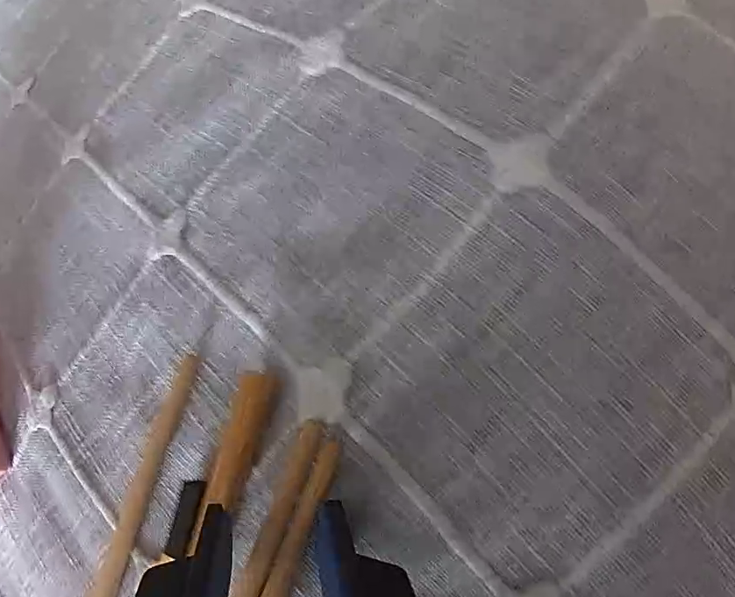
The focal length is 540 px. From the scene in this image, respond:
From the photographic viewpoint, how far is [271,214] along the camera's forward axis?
5.56 inches

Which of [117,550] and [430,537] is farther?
[117,550]

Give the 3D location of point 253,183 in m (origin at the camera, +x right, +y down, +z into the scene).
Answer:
(-0.031, -0.032, 0.145)

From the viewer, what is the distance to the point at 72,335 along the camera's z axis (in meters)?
0.156

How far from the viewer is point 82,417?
0.479 ft

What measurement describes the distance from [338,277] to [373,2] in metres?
0.089

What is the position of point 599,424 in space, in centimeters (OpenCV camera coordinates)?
(4.9, 2.4, 10.2)

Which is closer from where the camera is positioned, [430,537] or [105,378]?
[430,537]

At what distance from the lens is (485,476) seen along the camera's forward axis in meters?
0.108

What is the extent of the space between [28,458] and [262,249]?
0.109m

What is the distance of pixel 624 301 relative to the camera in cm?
10.7

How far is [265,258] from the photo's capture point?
13.8cm

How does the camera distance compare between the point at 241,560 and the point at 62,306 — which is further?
the point at 62,306

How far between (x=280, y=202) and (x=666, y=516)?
11.9cm

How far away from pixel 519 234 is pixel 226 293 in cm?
7.5

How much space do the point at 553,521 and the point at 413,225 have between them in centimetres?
7.2

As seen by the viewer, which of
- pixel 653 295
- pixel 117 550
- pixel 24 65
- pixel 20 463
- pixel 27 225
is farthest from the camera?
pixel 24 65

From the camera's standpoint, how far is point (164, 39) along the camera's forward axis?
0.176 meters

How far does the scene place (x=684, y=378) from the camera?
3.87 inches

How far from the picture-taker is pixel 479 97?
0.129 meters

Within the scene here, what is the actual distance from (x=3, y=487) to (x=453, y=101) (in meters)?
0.192

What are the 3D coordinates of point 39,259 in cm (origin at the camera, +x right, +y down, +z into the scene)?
(-11.7, -1.8, 17.0)

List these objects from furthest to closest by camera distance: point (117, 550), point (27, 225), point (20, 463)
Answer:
1. point (27, 225)
2. point (20, 463)
3. point (117, 550)
